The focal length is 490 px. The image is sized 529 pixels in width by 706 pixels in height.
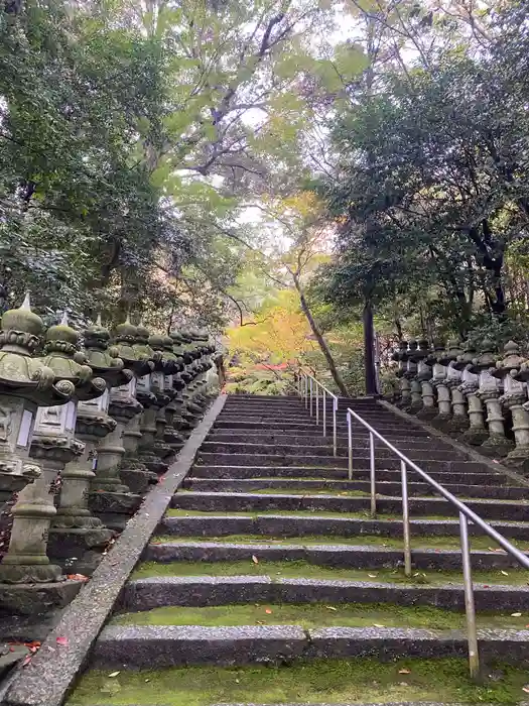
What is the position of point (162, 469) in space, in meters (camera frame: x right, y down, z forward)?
(-1.14, 1.31, 5.54)

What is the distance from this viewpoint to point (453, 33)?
9688 mm

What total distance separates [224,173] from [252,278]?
134 inches

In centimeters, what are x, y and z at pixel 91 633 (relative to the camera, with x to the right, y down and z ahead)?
(-98, 159, 278)

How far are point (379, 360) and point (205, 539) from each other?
14.0 metres

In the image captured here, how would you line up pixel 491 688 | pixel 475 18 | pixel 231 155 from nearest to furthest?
pixel 491 688, pixel 475 18, pixel 231 155

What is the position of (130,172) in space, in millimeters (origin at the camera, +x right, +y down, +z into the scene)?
(-2325, -3120, 8547)

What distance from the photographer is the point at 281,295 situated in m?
15.2

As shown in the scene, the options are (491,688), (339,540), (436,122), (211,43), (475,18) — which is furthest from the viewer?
(211,43)

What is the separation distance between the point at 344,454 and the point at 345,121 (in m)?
7.14

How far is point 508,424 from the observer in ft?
24.3

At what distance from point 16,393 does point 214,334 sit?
34.5ft

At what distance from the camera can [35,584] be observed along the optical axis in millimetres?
3035

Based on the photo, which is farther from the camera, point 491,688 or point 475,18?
point 475,18

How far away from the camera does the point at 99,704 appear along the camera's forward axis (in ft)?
7.79

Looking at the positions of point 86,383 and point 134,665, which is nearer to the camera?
point 134,665

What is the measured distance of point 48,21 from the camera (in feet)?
23.1

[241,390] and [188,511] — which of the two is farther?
[241,390]

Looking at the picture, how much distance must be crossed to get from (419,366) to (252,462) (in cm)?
543

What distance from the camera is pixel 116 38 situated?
26.3 ft

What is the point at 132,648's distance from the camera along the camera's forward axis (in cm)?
280

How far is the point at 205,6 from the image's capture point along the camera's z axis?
38.7ft

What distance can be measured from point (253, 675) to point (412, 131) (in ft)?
27.5
